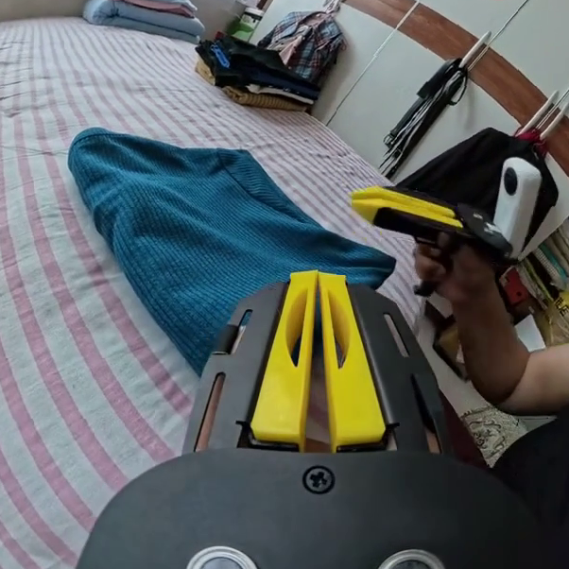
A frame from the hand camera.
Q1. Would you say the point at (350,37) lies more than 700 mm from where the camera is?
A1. yes

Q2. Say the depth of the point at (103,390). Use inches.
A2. The depth is 6.6 in.

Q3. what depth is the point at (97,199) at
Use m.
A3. I'd estimate 0.229 m.

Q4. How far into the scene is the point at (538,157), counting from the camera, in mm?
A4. Around 880 mm.

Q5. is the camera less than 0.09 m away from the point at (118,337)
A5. no

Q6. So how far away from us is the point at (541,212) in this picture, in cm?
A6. Around 91.2 cm.

